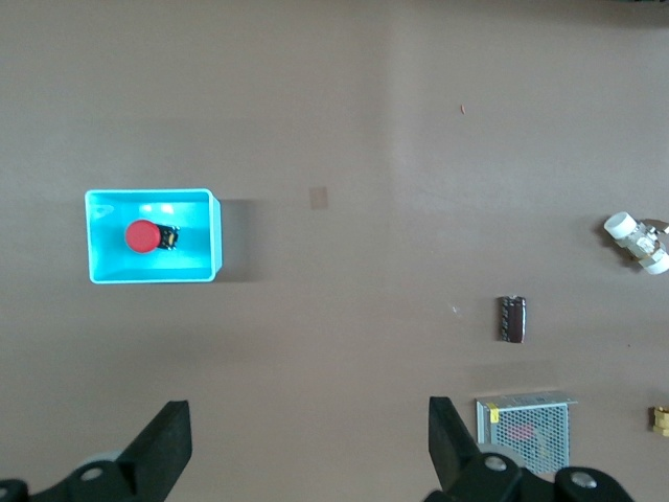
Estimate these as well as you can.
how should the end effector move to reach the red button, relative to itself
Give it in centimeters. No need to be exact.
In gripper coordinates, the offset from the fingertips to the red button is 21 cm to the left, 6 cm up and 30 cm forward.
